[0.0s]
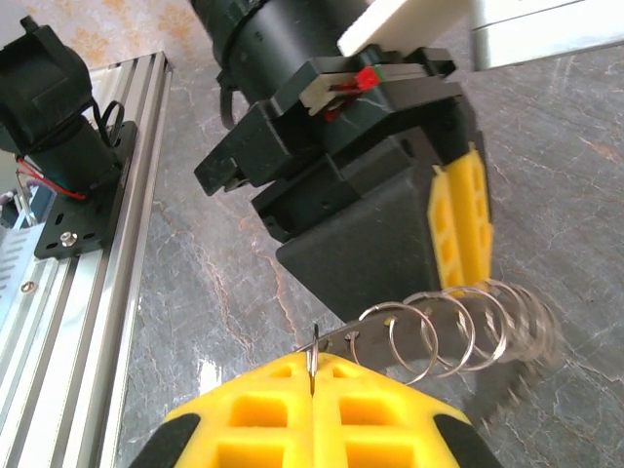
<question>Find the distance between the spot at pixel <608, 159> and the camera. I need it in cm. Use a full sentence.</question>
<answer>As far as I can tell, the spot at pixel <608, 159> is 30.2 centimetres from the camera.</answer>
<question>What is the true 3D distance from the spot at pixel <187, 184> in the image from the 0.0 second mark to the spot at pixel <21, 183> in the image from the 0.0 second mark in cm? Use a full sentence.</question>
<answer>Going straight from the spot at pixel <187, 184> in the image from the 0.0 second mark to the spot at pixel <21, 183> in the image from the 0.0 second mark covers 17.8 centimetres.</answer>
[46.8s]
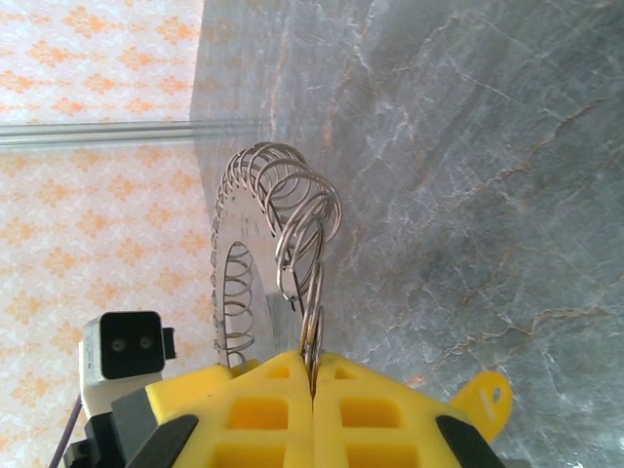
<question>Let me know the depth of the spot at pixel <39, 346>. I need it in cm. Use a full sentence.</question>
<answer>The camera is separated from the spot at pixel <39, 346> by 67.1 centimetres.</answer>
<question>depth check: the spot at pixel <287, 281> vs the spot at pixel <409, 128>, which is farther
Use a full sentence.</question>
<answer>Of the spot at pixel <287, 281> and the spot at pixel <409, 128>, the one sitting further away is the spot at pixel <409, 128>.</answer>
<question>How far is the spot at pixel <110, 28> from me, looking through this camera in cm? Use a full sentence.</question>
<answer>In camera coordinates, the spot at pixel <110, 28> has a depth of 57.1 centimetres.</answer>
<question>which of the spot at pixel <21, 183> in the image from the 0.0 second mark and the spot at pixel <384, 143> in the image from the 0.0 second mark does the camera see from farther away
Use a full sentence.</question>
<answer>Of the two, the spot at pixel <21, 183> in the image from the 0.0 second mark and the spot at pixel <384, 143> in the image from the 0.0 second mark, the farther is the spot at pixel <21, 183> in the image from the 0.0 second mark.</answer>
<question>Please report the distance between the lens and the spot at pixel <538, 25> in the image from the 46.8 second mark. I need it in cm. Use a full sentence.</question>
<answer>The range from the camera to the spot at pixel <538, 25> in the image from the 46.8 second mark is 12.5 centimetres.</answer>
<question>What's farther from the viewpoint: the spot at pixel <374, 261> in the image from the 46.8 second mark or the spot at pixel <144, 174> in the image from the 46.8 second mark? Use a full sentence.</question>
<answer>Ranking the spot at pixel <374, 261> in the image from the 46.8 second mark and the spot at pixel <144, 174> in the image from the 46.8 second mark by depth, the farther comes out as the spot at pixel <144, 174> in the image from the 46.8 second mark.</answer>
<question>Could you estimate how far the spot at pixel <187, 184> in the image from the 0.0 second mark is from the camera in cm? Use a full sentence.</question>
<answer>The picture puts the spot at pixel <187, 184> in the image from the 0.0 second mark at a depth of 37.6 centimetres.</answer>
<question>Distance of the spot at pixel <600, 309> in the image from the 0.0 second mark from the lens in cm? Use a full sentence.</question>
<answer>As far as I can tell, the spot at pixel <600, 309> in the image from the 0.0 second mark is 22.7 centimetres from the camera.</answer>
